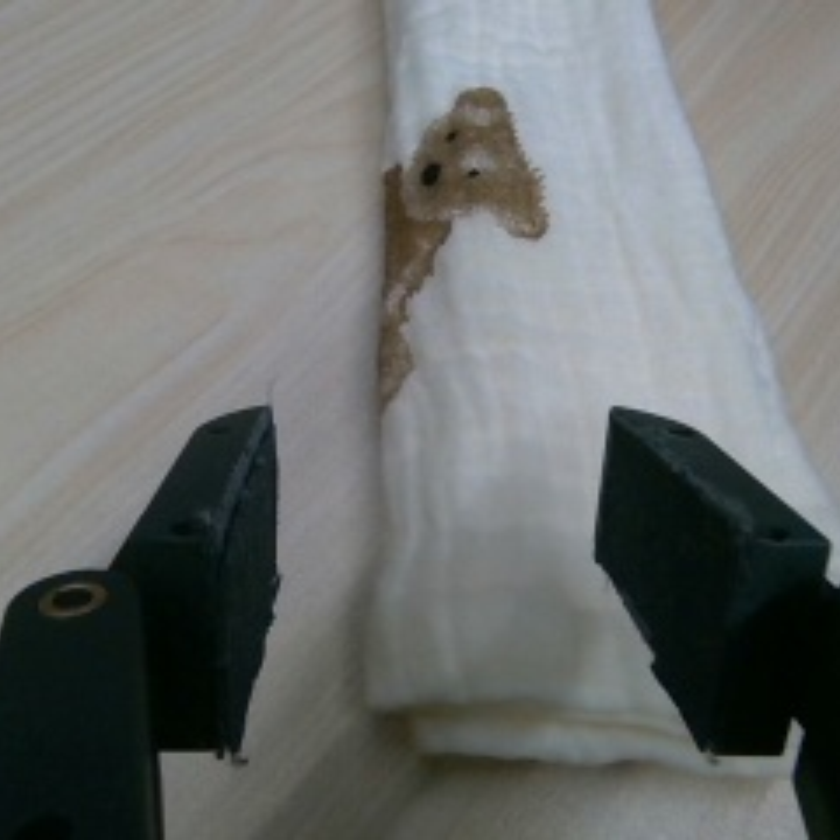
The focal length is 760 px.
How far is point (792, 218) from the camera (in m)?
0.182
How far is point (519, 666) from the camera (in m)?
0.129
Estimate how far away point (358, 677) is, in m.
0.127
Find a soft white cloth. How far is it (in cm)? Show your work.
Location: (572, 313)
Edges: (387, 377), (775, 387)
Size in pixels = sqrt((775 - 387)**2 + (387 - 377)**2) = 388 px
True size ~ 8.1 cm
Depth = focal length * true size / size in pixels = 760 * 8.1 / 388 = 15.9 cm
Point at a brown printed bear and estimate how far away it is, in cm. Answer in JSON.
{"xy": [470, 173], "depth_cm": 17.8}
